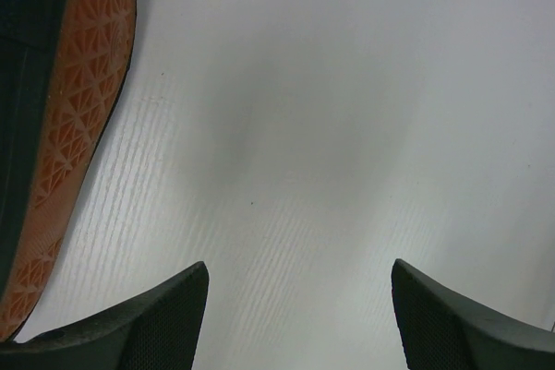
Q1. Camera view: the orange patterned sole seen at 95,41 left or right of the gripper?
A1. left

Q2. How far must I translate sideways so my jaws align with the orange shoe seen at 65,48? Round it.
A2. left by 9 centimeters

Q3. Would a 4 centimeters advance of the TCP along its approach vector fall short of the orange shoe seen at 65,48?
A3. yep

